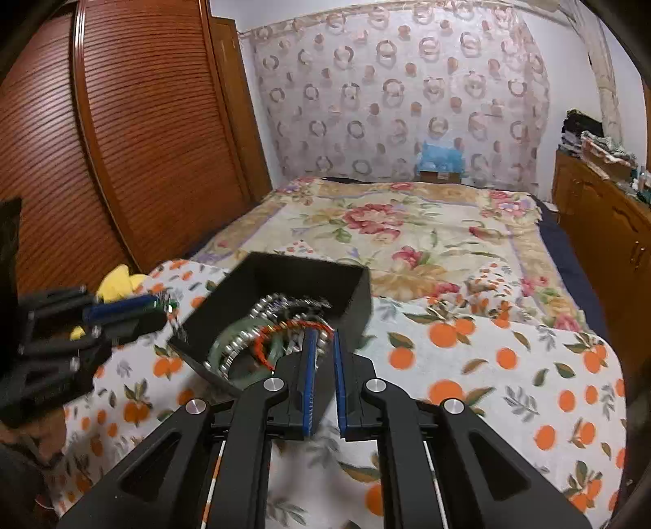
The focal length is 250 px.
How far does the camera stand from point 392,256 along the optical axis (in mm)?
761

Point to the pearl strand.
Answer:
(240,345)

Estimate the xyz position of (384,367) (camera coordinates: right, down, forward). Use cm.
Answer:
(4.8, 7.4, 18.8)

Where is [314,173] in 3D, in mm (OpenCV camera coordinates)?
(-91, -888, 2095)

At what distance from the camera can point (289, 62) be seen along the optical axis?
1.478 m

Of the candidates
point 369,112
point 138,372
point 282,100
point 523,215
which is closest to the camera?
point 138,372

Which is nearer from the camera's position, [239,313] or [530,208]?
[239,313]

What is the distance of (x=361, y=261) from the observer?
765mm

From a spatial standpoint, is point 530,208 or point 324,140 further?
point 324,140

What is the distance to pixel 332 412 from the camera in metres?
0.166

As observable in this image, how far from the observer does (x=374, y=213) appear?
3.356ft

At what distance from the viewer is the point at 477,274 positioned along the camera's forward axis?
524mm

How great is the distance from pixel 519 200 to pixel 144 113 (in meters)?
1.681

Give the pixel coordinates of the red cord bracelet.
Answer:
[260, 346]

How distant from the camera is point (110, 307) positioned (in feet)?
0.382

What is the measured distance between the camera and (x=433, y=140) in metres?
1.555

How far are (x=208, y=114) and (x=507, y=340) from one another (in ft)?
4.324

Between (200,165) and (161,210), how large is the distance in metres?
0.293

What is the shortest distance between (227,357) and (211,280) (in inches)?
5.99

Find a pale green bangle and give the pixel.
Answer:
[220, 349]
